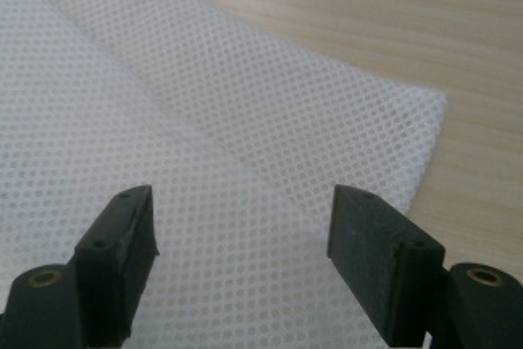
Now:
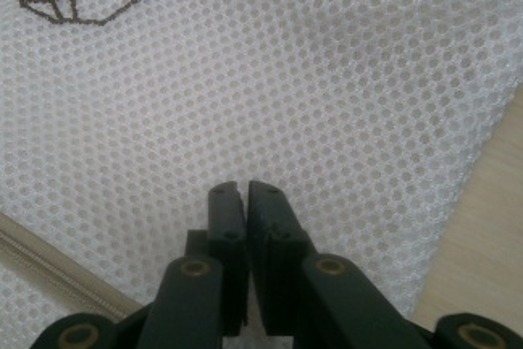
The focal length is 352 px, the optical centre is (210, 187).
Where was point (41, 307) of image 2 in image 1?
out of view
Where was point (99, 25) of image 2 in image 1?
out of view
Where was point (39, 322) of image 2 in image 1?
out of view
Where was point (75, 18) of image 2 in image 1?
out of view
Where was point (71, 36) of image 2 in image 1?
out of view
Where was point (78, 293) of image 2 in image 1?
out of view
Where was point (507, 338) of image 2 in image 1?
on the gripper
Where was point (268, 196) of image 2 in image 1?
on the gripper
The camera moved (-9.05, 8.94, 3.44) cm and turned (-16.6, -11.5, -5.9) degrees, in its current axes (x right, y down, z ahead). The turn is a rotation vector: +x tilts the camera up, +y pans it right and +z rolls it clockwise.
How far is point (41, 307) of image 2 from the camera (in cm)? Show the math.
In image 1: out of view, so can't triangulate
Depth ~ 10.6 cm
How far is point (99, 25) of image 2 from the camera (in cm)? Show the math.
In image 1: out of view, so can't triangulate
Depth ~ 12.8 cm
